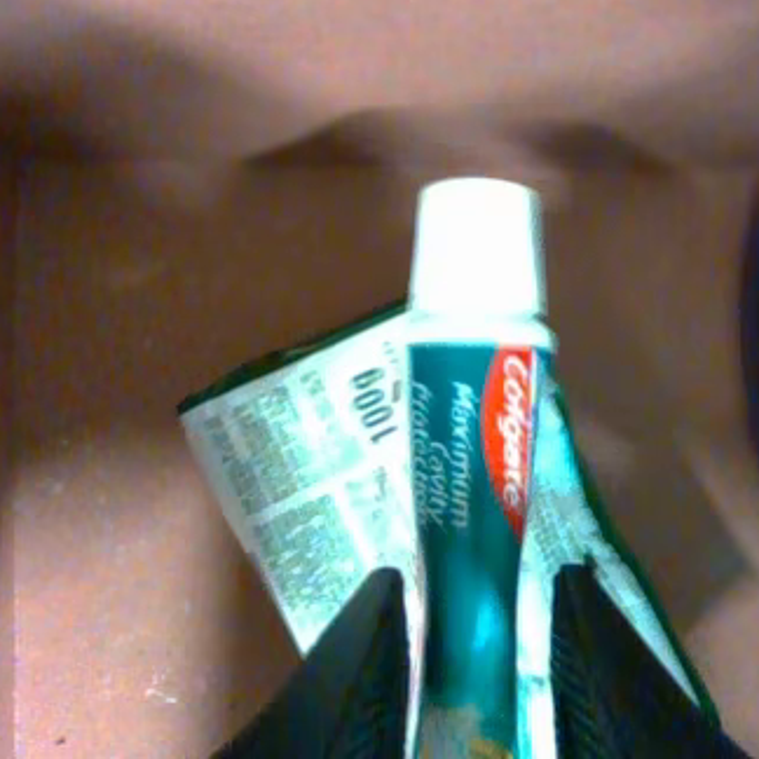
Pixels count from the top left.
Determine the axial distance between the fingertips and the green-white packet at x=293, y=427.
around 0.9 inches
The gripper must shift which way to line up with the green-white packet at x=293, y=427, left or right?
left
